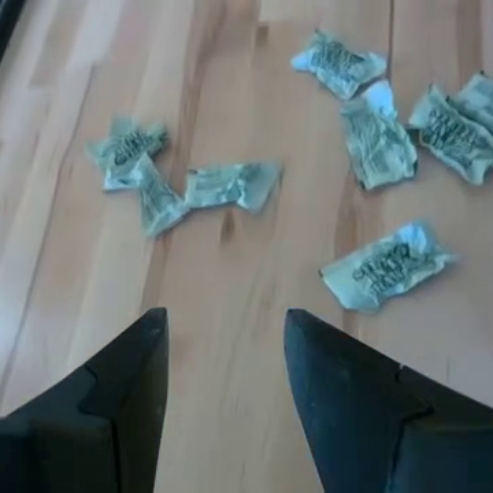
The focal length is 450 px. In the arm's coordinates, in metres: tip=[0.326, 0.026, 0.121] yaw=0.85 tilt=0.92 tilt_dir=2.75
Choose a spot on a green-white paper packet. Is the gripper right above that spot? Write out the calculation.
Green-white paper packet: pixel (377, 274)
Going straight down, the gripper lands at: (309, 405)
Offset right in the picture: about 0.041 m
Offset up in the picture: about 0.053 m
Picture right, in the arm's axes = (cos(yaw), sin(yaw)) = (cos(0.85), sin(0.85)) = (0.660, 0.751)
Picture up, in the arm's axes = (-sin(yaw), cos(yaw)) = (-0.751, 0.660)
Move = offset right * picture right + offset up * picture up = 0.041 * (0.660, 0.751) + 0.053 * (-0.751, 0.660) = (-0.013, 0.066) m
Goal = tip + move = (0.326, 0.026) + (-0.013, 0.066) = (0.313, 0.092) m
Length of the move = sqrt((-0.013)^2 + 0.066^2) = 0.067 m
Lined up (within 0.02 m)? 0.067 >= 0.02, so no
